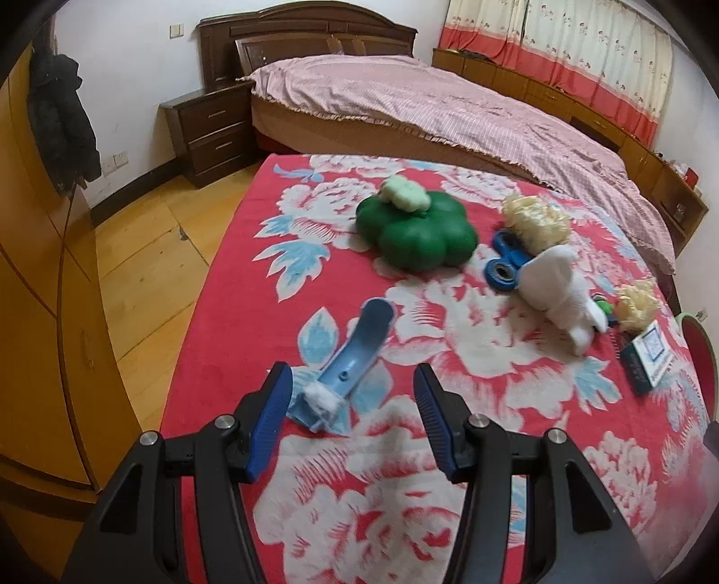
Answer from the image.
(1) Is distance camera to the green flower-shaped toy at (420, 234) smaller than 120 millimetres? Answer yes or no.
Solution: no
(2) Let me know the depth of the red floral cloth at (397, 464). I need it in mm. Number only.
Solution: 117
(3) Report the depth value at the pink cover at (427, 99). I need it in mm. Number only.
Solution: 806
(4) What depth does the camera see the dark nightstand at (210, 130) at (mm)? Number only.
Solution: 1077
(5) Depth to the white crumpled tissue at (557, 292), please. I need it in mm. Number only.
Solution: 145
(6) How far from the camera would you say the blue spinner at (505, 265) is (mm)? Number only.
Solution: 196
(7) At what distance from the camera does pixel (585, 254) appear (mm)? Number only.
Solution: 234
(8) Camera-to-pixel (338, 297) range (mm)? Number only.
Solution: 177
